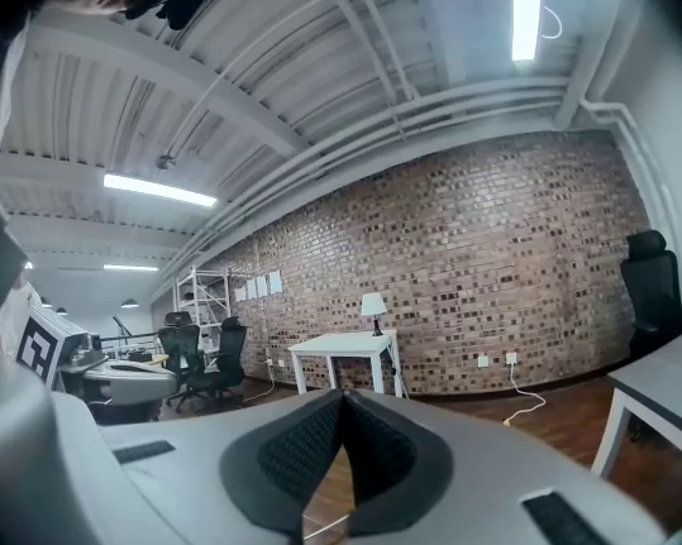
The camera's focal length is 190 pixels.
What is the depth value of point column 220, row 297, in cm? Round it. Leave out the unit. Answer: 316
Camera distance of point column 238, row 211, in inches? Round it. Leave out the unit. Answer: 96
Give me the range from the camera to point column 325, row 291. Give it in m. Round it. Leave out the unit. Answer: 2.08
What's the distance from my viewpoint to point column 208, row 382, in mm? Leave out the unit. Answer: 1456
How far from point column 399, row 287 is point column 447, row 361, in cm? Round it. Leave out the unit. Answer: 79
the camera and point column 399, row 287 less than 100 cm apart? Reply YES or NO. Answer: NO.
